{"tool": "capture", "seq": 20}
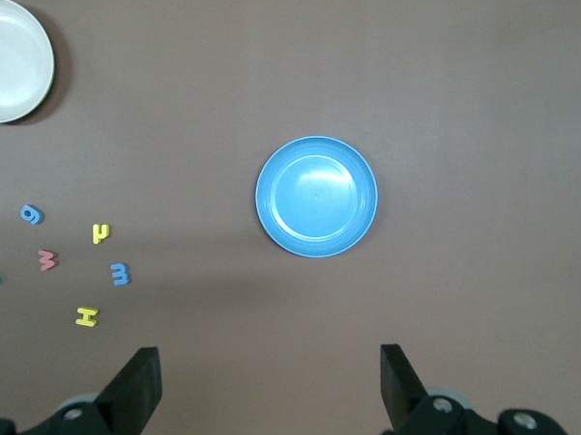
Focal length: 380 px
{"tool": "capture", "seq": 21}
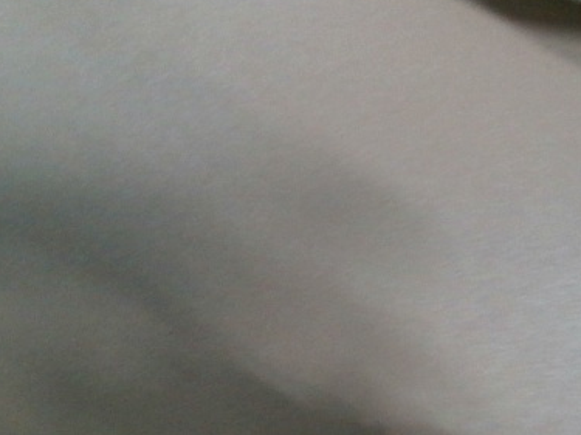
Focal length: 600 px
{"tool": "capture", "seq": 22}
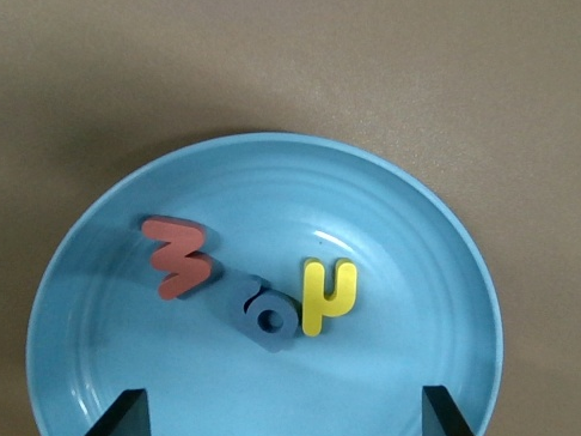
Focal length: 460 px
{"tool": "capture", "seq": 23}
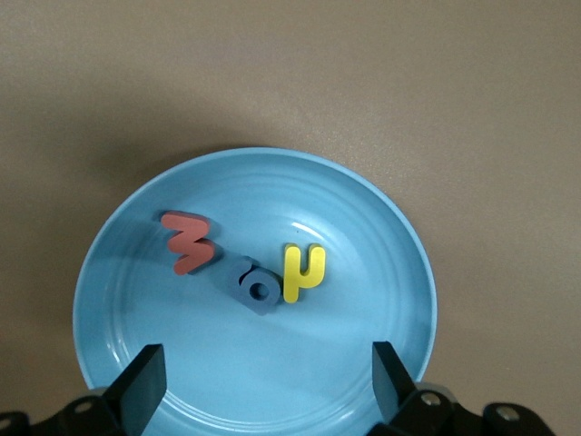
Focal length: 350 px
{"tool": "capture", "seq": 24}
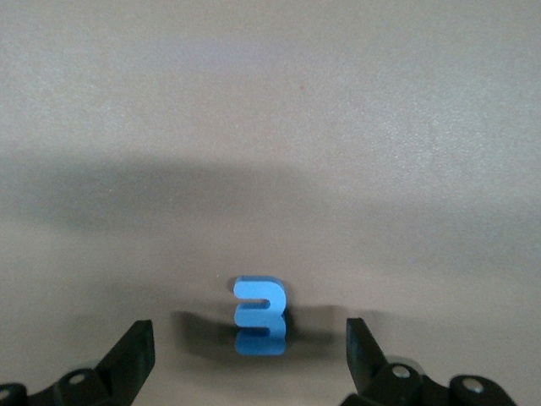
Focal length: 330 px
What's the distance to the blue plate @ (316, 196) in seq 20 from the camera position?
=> 24.5 inches
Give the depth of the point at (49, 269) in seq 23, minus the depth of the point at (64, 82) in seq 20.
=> -16.7 inches
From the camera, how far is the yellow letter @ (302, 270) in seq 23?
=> 8.0 inches
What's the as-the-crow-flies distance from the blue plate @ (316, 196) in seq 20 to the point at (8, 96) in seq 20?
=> 21.1 inches
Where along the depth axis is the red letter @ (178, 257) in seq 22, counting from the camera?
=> 7.7 inches
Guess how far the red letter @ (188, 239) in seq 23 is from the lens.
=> 7.5 inches
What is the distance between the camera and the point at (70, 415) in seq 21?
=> 6.9 inches
